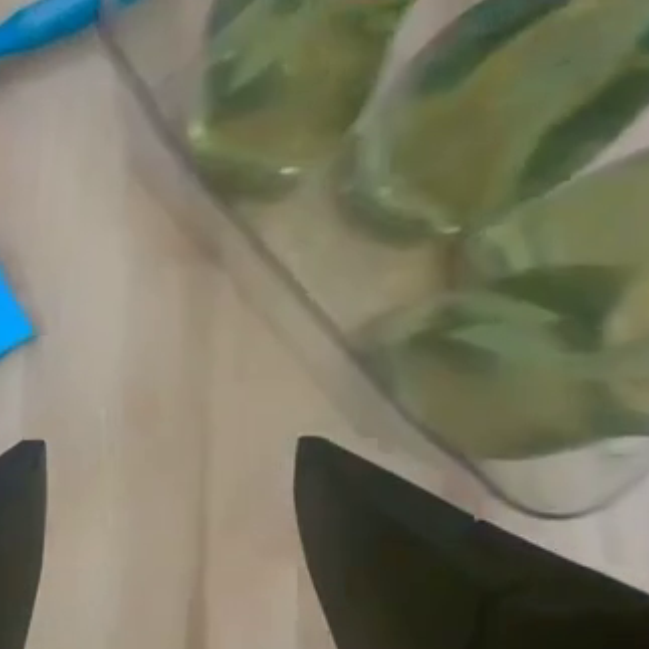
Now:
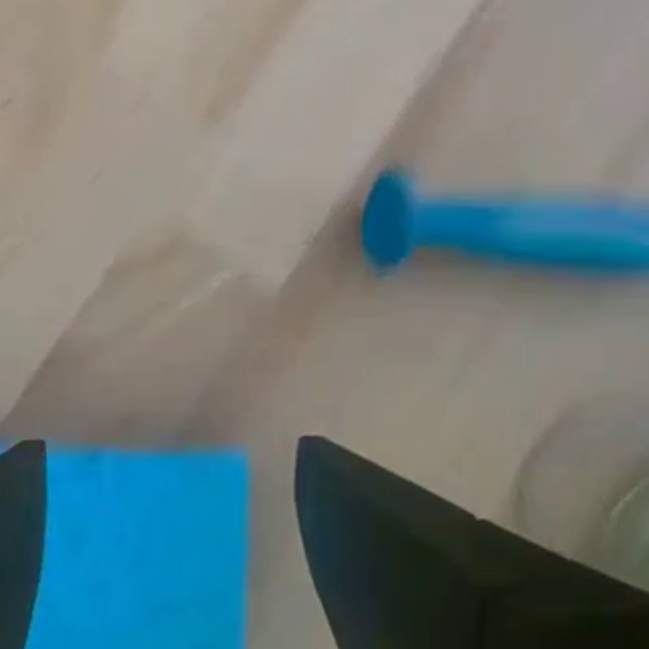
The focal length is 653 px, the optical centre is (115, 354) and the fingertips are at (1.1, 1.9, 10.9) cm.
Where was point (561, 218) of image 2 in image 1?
[49, 3]
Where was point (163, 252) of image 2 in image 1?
out of view
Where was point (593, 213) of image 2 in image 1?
out of view
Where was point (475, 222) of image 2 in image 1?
[8, 32]
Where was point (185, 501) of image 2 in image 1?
out of view
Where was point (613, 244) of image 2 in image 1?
[84, 0]
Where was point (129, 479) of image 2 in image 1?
out of view
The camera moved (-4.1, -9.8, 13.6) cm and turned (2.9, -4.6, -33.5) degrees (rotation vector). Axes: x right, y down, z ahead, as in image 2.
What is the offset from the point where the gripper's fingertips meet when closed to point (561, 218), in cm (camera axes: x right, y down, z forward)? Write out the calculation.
Match in image 1: (49, 3)
Lens distortion: small
Corrected for the turn = (49, 3) rotated by (-2.9, 4.6, 33.5) degrees = (291, 77)
Shift in x = 291 - 561 = -270 px
Pixels from centre = 291 - 115 = 176 px
Depth = (focal length * move right - pixels from centre * move ahead) / shift = (653 * (-4.1) - 176 * 13.6) / (-270) = (-2677.3 - 2393.6) / (-270) = -5070.9 / (-270) = 18.8 cm
Right of the camera: about 13.0 cm
Down from the camera: about -4.0 cm
From the fingertips = (right, down, depth) - fingertips = (13.0, -4.0, 18.8) - (1.1, 1.9, 10.9) = (11.9, -5.9, 7.9) cm
Between the fingers? no
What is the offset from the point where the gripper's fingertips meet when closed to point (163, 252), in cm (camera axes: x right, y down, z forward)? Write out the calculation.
Match in image 1: out of view, so can't triangulate
Estimated depth: about 20.6 cm
Right of the camera = (x - centre x) * depth / focal length = (163 - 115) * 20.6 / 653 = 1.5 cm
Down from the camera = (y - centre y) * depth / focal length = (252 - 354) * 20.6 / 653 = -3.2 cm
From the fingertips = (right, down, depth) - fingertips = (1.5, -3.2, 20.6) - (1.1, 1.9, 10.9) = (0.4, -5.1, 9.7) cm
Between the fingers? no
